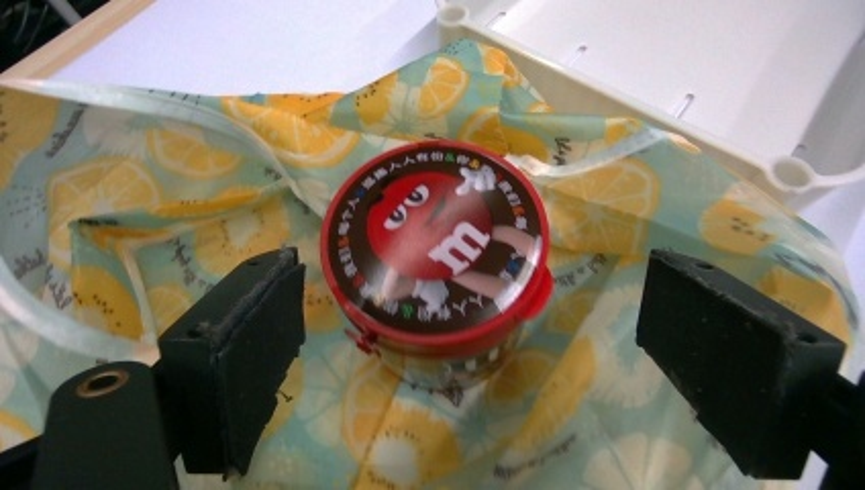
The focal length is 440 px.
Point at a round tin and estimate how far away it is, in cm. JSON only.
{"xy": [437, 231], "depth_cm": 11.9}
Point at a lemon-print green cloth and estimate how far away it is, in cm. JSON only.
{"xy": [160, 184], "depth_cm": 20.2}
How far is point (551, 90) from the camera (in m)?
0.203
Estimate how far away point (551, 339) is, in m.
0.176
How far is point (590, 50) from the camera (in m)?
0.250
